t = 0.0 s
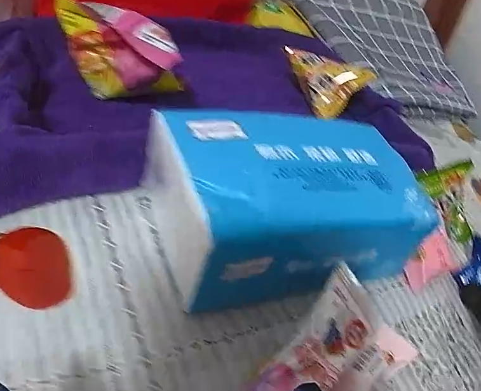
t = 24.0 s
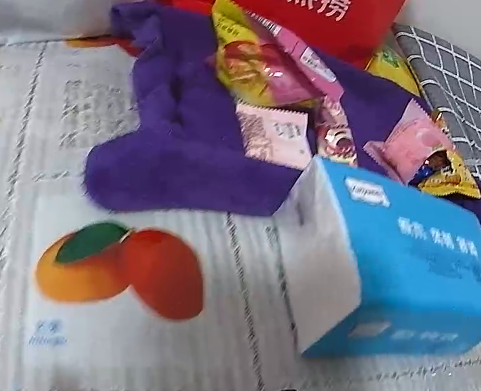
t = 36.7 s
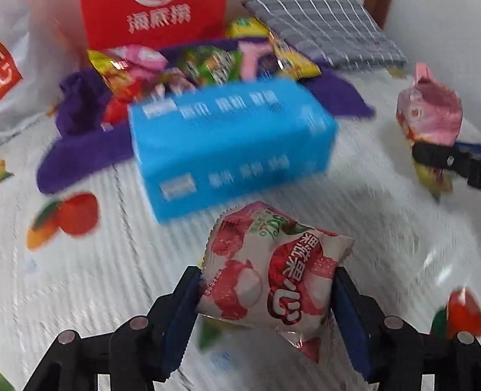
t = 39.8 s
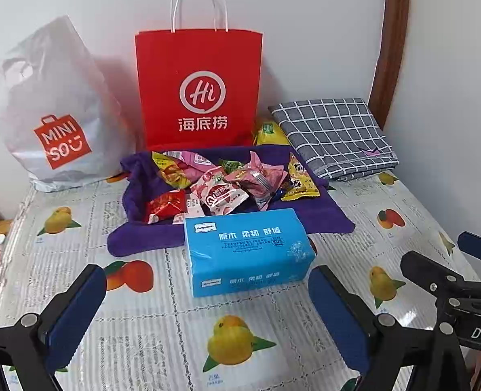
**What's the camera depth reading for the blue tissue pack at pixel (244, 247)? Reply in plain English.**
It's about 28.5 cm away.

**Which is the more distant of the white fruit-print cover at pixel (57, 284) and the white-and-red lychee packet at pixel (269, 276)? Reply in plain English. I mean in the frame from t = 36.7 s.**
The farther one is the white fruit-print cover.

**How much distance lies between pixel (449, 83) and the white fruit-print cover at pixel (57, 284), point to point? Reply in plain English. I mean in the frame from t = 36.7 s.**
Roughly 80.2 cm.

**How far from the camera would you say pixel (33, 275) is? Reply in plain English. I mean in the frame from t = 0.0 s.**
About 16.6 cm from the camera.

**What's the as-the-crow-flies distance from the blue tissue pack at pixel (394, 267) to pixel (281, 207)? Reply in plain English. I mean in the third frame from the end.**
Estimated: 8.1 cm.

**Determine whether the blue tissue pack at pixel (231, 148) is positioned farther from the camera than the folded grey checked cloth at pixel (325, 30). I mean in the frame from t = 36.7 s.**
no

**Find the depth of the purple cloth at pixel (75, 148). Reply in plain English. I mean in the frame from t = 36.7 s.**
It's 20.2 cm away.

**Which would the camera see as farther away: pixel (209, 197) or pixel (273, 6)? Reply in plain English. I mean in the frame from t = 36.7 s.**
Pixel (273, 6) is further.

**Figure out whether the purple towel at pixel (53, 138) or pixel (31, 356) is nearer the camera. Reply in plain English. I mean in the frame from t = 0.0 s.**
It's pixel (31, 356).

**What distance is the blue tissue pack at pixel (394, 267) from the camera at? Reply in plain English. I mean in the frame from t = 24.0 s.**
It's roughly 17.5 cm from the lens.

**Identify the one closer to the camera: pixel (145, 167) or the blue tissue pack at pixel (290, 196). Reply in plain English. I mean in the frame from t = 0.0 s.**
The blue tissue pack at pixel (290, 196) is the nearer one.

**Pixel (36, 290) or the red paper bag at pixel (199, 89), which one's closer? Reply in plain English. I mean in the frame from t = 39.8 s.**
Should be pixel (36, 290).

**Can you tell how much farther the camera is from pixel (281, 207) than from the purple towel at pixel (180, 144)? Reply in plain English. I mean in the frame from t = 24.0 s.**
Approximately 3.5 cm.

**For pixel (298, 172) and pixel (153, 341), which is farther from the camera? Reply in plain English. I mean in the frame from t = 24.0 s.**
It would be pixel (298, 172).

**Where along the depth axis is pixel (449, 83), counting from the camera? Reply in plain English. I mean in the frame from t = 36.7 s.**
About 45.4 cm.

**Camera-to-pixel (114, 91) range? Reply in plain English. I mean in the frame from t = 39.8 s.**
Somewhere near 45.3 cm.

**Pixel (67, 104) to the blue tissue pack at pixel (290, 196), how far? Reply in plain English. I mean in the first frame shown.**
About 18.8 cm, straight-line.

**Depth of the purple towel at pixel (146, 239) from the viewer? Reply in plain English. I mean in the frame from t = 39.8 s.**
The depth is 32.2 cm.

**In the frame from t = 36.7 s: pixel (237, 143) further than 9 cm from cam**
yes

